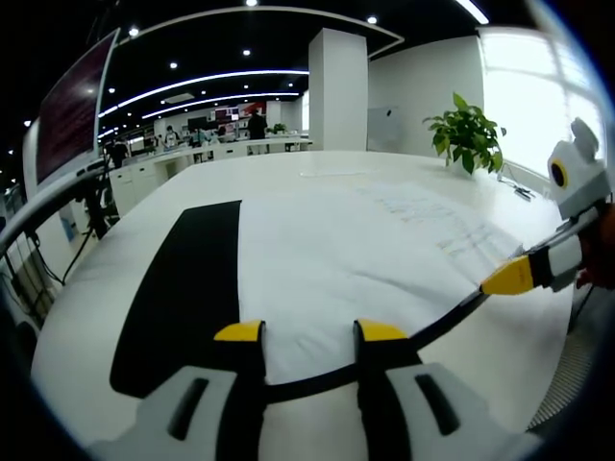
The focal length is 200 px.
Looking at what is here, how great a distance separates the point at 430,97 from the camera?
6.678 feet

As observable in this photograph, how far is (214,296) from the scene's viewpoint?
0.144m

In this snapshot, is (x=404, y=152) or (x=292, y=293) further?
(x=404, y=152)

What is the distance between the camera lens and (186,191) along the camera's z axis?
1.396 ft

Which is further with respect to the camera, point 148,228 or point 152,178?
point 152,178

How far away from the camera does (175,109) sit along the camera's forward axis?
461.8 centimetres

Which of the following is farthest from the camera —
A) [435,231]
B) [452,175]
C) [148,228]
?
[452,175]

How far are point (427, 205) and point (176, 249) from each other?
14.65 inches

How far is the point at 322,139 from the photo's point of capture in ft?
8.683

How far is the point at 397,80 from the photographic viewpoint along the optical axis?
2486 mm

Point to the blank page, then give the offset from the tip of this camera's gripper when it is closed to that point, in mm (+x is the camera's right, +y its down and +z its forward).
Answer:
(327, 259), offset (12, -32, 66)

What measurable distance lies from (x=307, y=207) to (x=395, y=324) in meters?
0.209

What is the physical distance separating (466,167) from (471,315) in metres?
0.758

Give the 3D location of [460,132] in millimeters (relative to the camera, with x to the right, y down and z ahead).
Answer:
(619, -403, 582)

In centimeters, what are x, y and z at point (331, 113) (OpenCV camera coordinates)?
(29.6, -162.1, 247.0)

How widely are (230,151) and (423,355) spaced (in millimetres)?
2385

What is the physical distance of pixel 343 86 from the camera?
2.315 metres

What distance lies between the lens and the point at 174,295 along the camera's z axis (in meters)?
0.140
